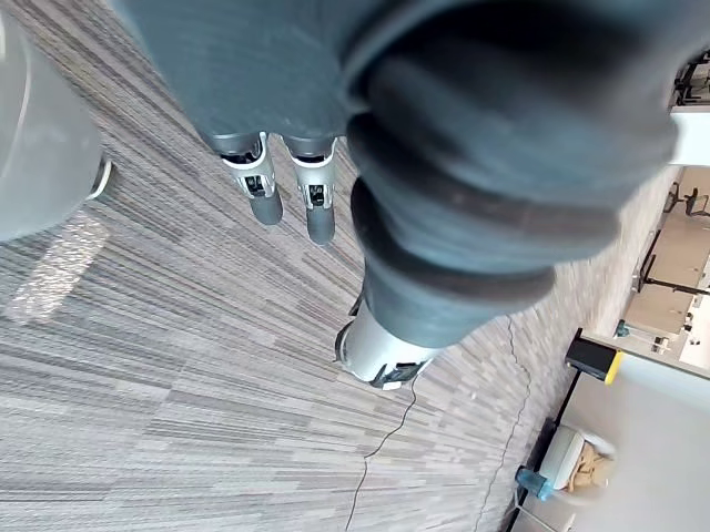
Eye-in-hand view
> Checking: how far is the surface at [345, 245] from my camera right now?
The surface at [345, 245] sits about 853 millimetres away.
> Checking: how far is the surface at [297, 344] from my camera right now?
The surface at [297, 344] sits about 841 millimetres away.
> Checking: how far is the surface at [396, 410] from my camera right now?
The surface at [396, 410] sits about 1286 millimetres away.
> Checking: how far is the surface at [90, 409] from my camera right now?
The surface at [90, 409] sits about 560 millimetres away.
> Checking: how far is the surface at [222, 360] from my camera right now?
The surface at [222, 360] sits about 710 millimetres away.
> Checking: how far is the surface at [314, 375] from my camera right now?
The surface at [314, 375] sits about 917 millimetres away.
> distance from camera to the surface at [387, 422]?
1264 millimetres.
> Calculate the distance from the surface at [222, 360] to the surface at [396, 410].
788 millimetres or so.
